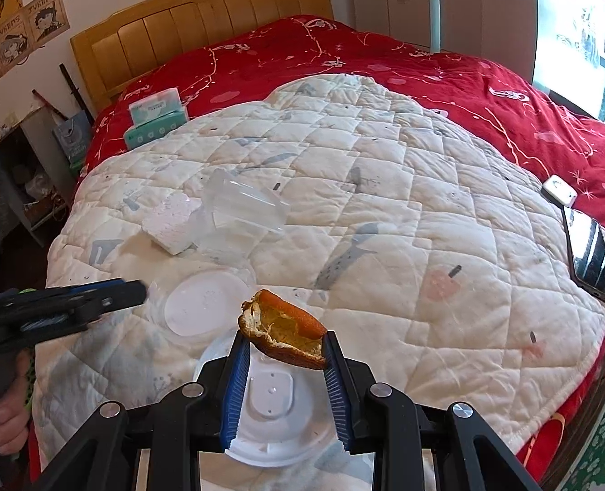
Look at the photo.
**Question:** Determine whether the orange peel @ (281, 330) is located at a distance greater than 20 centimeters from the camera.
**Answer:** nope

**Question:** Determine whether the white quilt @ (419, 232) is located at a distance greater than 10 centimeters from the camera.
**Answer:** yep

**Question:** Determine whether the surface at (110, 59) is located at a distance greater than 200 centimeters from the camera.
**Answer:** nope

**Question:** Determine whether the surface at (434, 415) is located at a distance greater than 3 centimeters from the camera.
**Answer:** yep

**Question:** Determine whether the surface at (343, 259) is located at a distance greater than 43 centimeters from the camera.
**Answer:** nope

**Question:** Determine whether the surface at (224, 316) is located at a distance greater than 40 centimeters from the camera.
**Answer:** nope

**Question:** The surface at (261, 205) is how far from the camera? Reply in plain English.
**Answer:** Seen from the camera, the surface at (261, 205) lies at a depth of 25.2 centimeters.

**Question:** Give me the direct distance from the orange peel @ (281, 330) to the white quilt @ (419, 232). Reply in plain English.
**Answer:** The distance from the orange peel @ (281, 330) to the white quilt @ (419, 232) is 17.4 centimeters.

